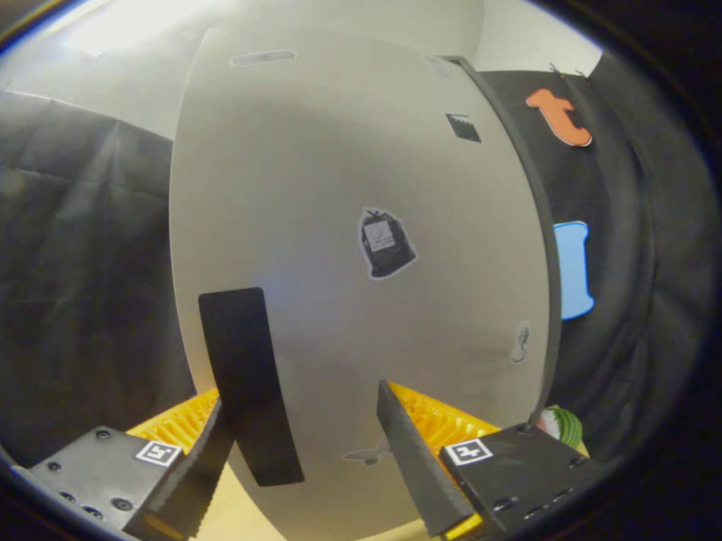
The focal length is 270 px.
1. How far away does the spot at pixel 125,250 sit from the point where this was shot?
57.3 cm
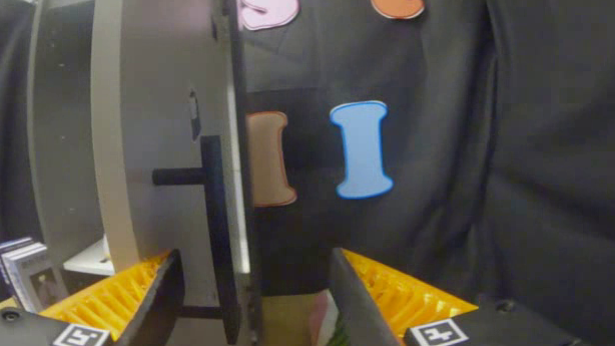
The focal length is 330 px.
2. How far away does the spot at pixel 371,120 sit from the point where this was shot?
92.2 cm
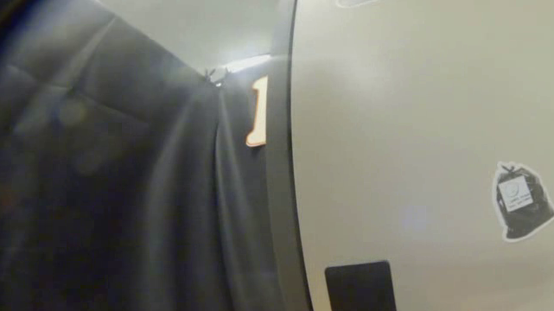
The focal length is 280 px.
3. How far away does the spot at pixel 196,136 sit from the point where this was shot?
95.0 cm
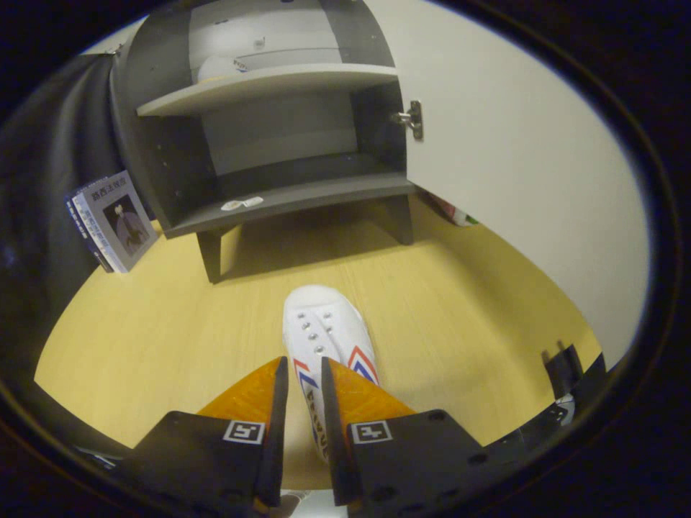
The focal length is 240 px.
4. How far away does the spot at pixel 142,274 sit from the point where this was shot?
39.7 cm
